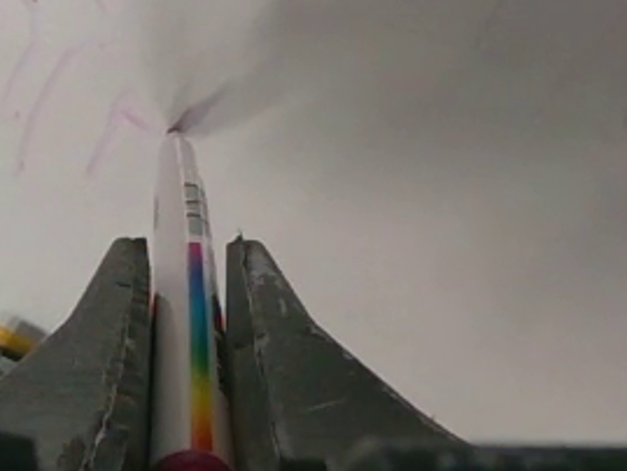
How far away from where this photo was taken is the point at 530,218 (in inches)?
9.23

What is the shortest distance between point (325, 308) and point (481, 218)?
0.158 ft

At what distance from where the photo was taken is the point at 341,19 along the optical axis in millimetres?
202

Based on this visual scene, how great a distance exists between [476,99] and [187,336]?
117mm

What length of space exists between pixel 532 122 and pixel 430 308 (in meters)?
0.061

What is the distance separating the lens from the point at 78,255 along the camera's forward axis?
0.250 meters

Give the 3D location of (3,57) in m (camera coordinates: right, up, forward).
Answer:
(-0.068, 0.039, 0.212)

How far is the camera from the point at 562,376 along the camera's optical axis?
0.888ft

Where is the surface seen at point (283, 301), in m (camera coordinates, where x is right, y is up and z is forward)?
(-0.004, -0.007, 0.116)

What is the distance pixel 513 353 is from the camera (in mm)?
265

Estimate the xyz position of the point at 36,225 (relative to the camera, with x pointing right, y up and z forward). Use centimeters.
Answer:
(-6.9, 0.3, 24.4)

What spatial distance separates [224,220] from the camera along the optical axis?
24.1cm

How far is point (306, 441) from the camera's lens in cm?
7.9

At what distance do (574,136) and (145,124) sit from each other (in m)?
0.093

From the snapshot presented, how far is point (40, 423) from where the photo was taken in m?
0.082

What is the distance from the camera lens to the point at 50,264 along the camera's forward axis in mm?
253

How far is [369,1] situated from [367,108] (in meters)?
0.026

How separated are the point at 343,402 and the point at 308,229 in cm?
15.4
